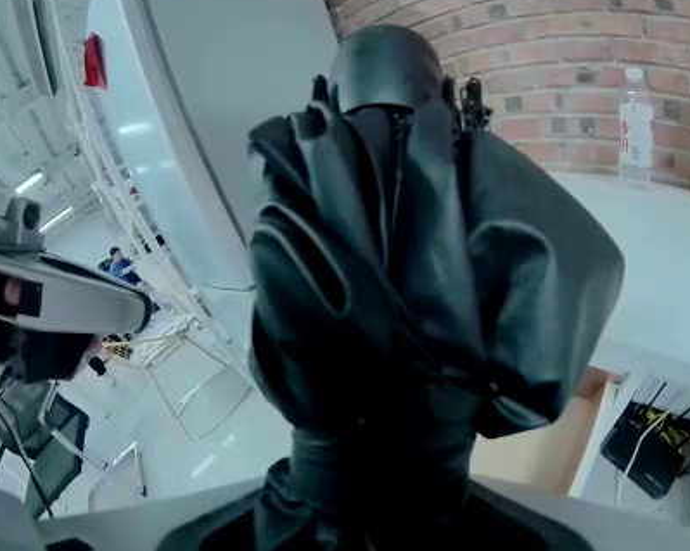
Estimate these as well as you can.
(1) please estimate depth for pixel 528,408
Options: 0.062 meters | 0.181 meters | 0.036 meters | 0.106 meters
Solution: 0.062 meters
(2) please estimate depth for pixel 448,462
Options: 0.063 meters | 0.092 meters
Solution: 0.063 meters
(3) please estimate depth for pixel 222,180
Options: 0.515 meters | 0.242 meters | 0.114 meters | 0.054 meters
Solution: 0.515 meters
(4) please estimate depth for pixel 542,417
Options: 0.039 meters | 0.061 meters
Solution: 0.061 meters
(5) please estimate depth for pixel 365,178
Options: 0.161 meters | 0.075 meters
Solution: 0.075 meters
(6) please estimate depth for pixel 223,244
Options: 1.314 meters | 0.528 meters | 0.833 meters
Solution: 0.528 meters
